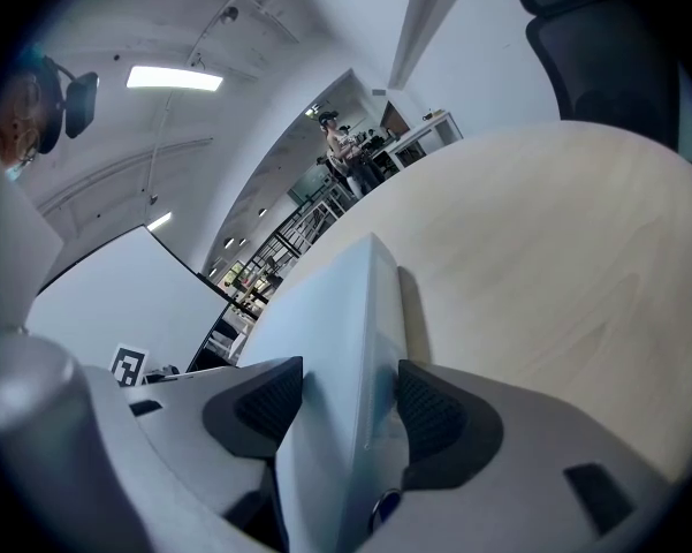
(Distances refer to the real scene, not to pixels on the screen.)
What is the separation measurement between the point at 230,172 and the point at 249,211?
1.78 m

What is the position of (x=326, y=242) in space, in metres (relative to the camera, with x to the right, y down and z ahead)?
(-0.071, -0.123, 0.623)

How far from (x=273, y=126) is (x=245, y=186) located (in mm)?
1404

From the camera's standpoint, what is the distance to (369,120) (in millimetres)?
4729

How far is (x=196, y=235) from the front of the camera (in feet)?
13.72

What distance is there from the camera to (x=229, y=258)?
4803 mm

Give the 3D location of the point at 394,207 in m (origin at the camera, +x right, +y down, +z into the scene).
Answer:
(0.116, -0.166, 0.398)

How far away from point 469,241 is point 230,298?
55.94 inches

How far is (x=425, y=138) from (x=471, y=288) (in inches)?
133.60

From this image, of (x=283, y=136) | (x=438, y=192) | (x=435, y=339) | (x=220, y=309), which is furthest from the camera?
(x=283, y=136)

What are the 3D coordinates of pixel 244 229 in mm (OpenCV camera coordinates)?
(-3021, -1390, 4752)

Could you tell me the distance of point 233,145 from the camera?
8.675 ft

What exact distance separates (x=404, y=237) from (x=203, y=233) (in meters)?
5.73

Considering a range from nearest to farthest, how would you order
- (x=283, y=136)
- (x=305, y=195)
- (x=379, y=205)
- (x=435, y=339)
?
(x=435, y=339), (x=379, y=205), (x=283, y=136), (x=305, y=195)

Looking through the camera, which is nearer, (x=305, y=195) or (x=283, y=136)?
(x=283, y=136)

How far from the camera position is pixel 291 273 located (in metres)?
0.67

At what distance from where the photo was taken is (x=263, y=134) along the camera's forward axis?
2.50 m

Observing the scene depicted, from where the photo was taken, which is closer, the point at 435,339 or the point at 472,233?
the point at 435,339

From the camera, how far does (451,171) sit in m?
0.32

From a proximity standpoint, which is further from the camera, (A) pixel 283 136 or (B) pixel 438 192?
(A) pixel 283 136

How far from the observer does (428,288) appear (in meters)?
0.18

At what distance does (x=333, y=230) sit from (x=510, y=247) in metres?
0.60

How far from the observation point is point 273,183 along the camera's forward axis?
4.72m
